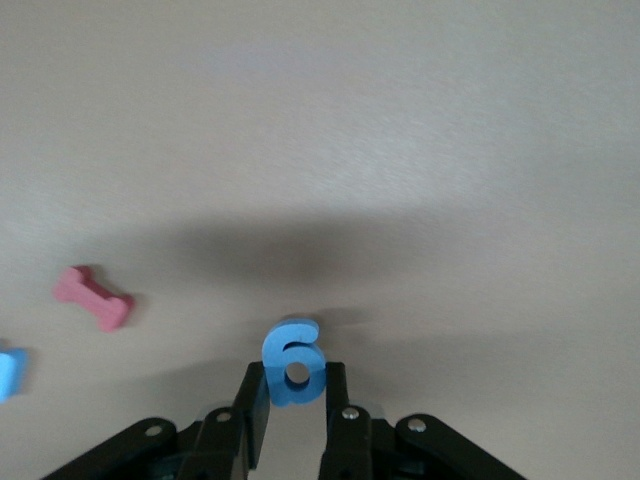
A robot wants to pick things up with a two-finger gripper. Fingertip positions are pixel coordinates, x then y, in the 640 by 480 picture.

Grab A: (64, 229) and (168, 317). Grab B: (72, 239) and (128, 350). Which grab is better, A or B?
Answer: B

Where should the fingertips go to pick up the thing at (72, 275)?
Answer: [[42, 290], [155, 303]]

